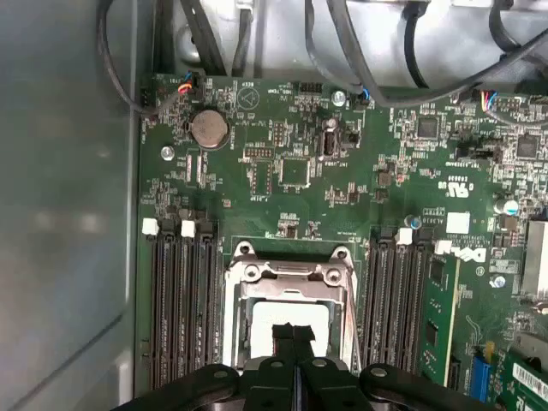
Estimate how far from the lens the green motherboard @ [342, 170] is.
Estimated at 7.8 inches.
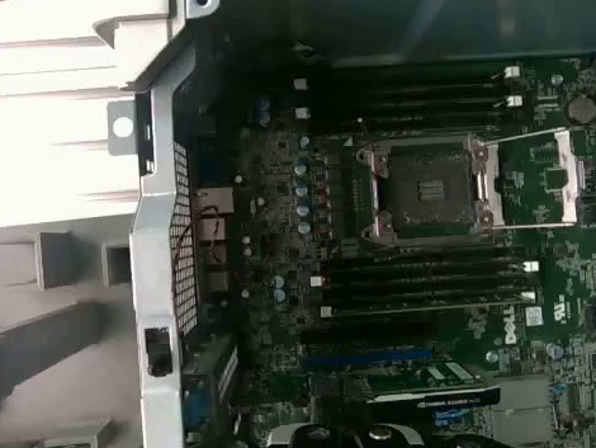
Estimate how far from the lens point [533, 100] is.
Estimated at 14.2 inches.
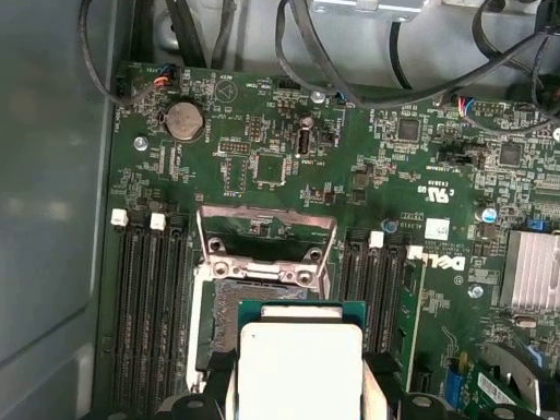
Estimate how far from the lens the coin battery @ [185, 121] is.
Estimated at 9.2 inches.
